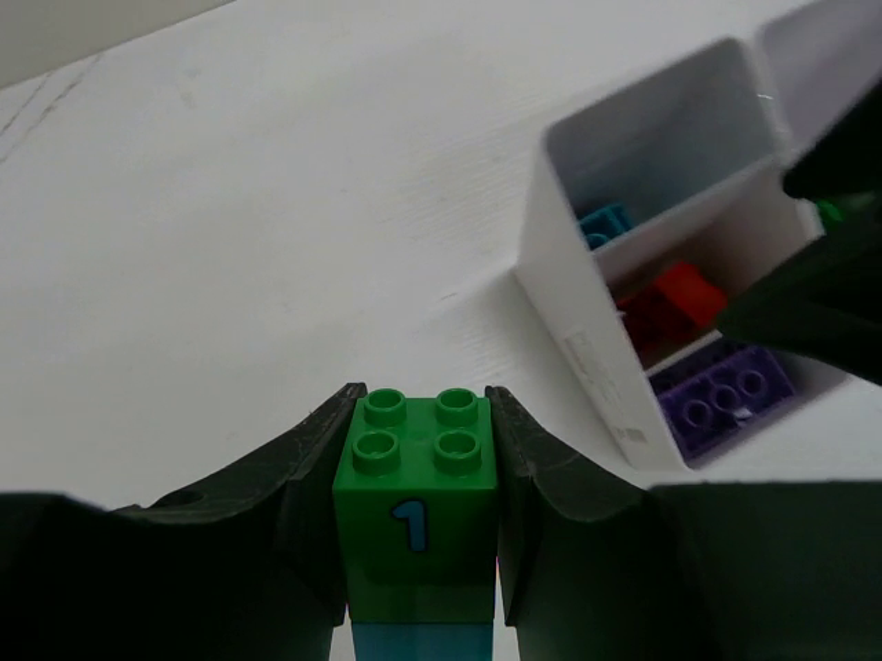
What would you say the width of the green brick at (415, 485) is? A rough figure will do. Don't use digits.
Three centimetres
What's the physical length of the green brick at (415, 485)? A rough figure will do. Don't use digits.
Five centimetres
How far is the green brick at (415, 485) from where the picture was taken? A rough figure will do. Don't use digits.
Ten centimetres
